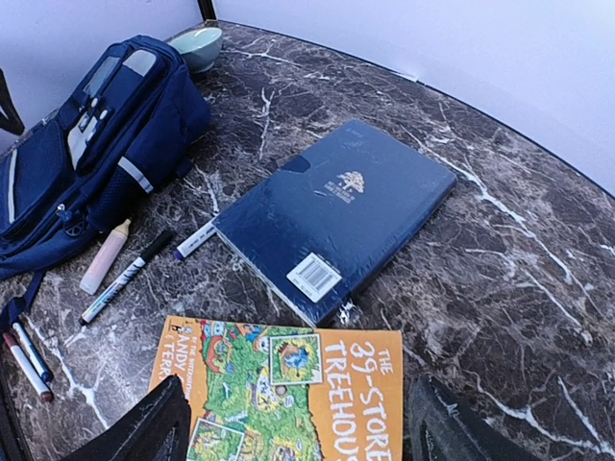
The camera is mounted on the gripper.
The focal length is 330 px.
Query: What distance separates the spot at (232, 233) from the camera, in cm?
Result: The camera is 31.0 cm from the spot at (232, 233).
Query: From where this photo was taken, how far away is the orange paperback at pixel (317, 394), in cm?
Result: The camera is 21.8 cm from the orange paperback at pixel (317, 394).
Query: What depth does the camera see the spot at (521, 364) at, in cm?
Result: It's roughly 22.4 cm from the lens.
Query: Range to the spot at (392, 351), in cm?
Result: That's 22.9 cm.
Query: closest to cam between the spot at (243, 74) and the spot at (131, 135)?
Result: The closer one is the spot at (131, 135).
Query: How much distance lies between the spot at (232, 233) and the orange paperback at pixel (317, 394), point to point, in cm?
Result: Best guess: 16.6 cm.
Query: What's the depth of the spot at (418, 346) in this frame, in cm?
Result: Approximately 25.0 cm.
